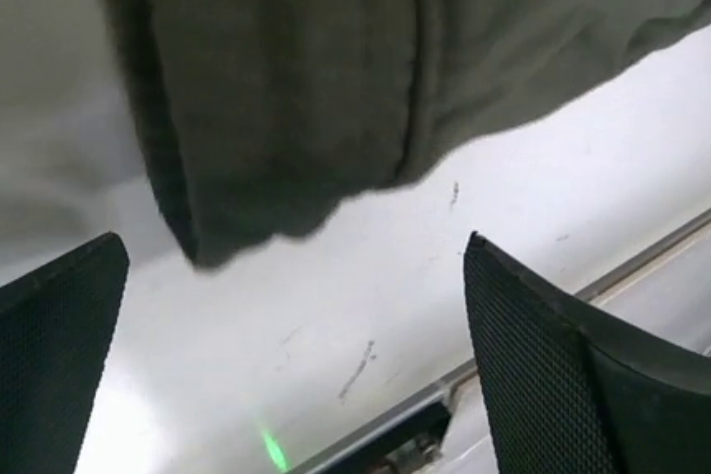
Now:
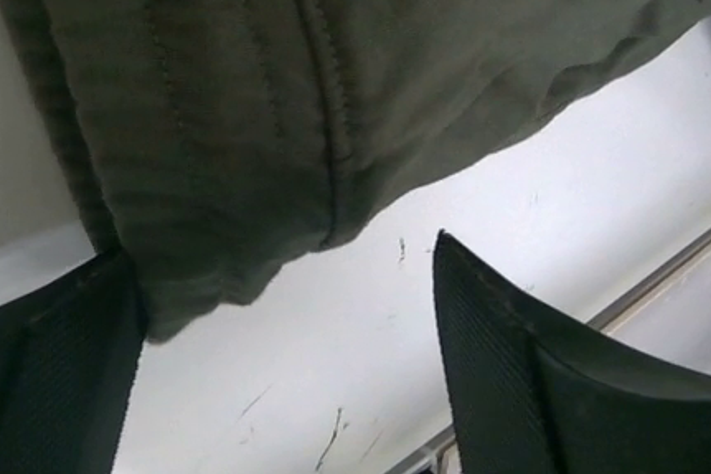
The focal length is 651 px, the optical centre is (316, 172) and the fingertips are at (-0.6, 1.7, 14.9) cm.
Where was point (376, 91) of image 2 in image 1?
[480, 27]
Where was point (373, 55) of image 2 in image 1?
out of view
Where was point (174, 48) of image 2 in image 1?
out of view
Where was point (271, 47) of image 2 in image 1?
out of view
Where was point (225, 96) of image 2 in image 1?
[315, 15]
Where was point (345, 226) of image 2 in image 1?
[412, 168]
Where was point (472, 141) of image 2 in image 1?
[549, 89]
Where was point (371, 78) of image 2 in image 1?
[477, 11]
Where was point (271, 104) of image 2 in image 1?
[362, 30]
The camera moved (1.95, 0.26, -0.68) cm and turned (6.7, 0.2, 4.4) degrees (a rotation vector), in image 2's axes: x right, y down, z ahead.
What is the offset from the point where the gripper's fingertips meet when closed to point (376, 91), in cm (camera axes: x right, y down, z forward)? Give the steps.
Match in image 1: (480, 27)
Lens distortion: small
Without the rotation = (480, 27) rotated by (-6.7, -0.2, -4.4) degrees = (466, 94)
Disparity in x = 466 - 376 = 90 px
Pixels from centre = 466 - 316 = 150 px
Depth = (focal length * move right - pixels from centre * move ahead) / disparity = (651 * 1.95 - 150 * (-0.68)) / 90 = (1269.45 - (-102)) / 90 = 1371.45 / 90 = 15.2 cm
Right of the camera = (x - centre x) * depth / focal length = (376 - 316) * 15.2 / 651 = 1.4 cm
Down from the camera = (y - centre y) * depth / focal length = (91 - 172) * 15.2 / 651 = -1.9 cm
From the fingertips = (right, down, depth) - fingertips = (1.4, -1.9, 15.2) - (-0.6, 1.7, 14.9) = (2.0, -3.6, 0.3) cm
If I closed now, would that point be between the fingertips? no
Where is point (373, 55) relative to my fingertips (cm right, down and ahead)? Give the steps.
Match in image 1: out of view, so can't triangulate
Depth: about 14.4 cm
Right of the camera = (x - centre x) * depth / focal length = (373 - 316) * 14.4 / 651 = 1.3 cm
Down from the camera = (y - centre y) * depth / focal length = (55 - 172) * 14.4 / 651 = -2.6 cm
From the fingertips = (right, down, depth) - fingertips = (1.3, -2.6, 14.4) - (-0.6, 1.7, 14.9) = (1.9, -4.3, -0.5) cm
If I closed now, would that point be between the fingertips? no
